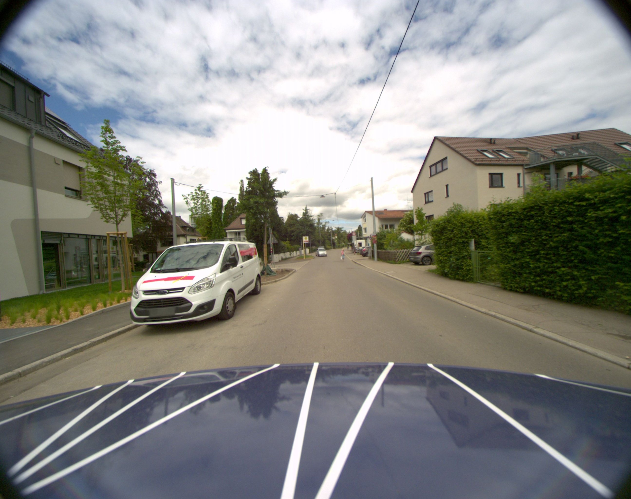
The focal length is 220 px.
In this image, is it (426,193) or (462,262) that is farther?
(426,193)

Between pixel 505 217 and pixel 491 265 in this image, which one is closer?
pixel 505 217

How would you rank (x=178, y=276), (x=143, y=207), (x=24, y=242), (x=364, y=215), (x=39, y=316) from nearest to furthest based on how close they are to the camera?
(x=178, y=276)
(x=39, y=316)
(x=24, y=242)
(x=143, y=207)
(x=364, y=215)

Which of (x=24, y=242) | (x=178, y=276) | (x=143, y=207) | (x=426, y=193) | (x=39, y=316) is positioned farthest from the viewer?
(x=143, y=207)

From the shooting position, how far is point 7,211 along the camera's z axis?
27.7ft

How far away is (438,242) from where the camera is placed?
32.3 ft

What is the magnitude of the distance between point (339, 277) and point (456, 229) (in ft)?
20.8

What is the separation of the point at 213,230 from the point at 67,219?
1738 centimetres

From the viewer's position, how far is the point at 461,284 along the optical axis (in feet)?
28.3

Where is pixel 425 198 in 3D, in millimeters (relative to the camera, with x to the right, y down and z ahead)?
(13084, -6373, 26709)

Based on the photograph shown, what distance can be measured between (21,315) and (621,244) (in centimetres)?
1369

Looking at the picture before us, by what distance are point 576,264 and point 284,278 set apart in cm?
1073

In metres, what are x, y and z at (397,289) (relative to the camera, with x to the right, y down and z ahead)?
(3.29, 1.53, 9.08)

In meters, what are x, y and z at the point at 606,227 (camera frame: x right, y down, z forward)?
(5.36, -0.44, 4.10)

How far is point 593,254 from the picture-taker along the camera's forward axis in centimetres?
439

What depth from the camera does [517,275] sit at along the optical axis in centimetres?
610

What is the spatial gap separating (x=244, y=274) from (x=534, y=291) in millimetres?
7808

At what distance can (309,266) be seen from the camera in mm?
21125

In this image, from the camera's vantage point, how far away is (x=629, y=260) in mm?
3963

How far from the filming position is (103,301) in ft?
23.1

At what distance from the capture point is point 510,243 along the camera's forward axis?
601 cm

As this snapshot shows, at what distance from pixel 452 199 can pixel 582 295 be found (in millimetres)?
20569
